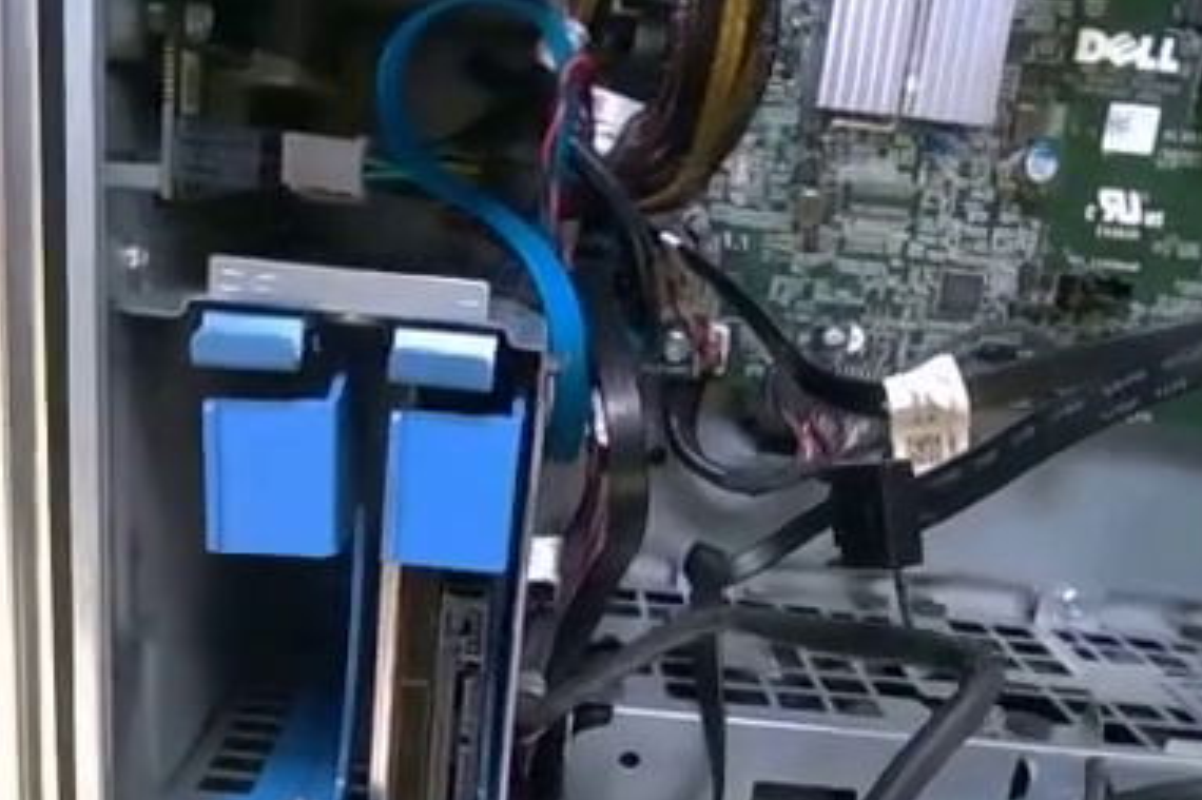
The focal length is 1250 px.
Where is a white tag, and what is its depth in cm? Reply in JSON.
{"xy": [925, 396], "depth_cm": 21.1}
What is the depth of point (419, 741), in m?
0.223
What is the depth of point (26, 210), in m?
0.344
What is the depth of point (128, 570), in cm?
22.2
